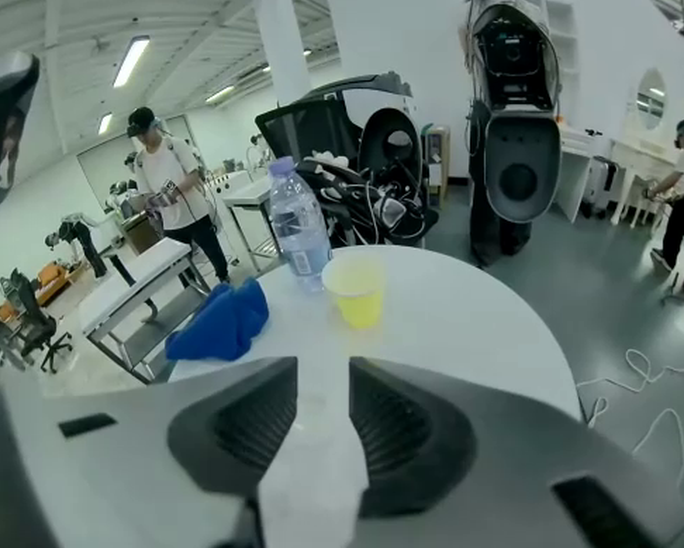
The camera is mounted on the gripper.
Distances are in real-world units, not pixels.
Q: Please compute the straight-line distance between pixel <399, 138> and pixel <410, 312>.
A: Approx. 879 mm
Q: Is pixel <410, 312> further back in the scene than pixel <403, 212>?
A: No
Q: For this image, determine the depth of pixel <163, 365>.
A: Approx. 1045 mm
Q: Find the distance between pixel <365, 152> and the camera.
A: Approx. 880 mm
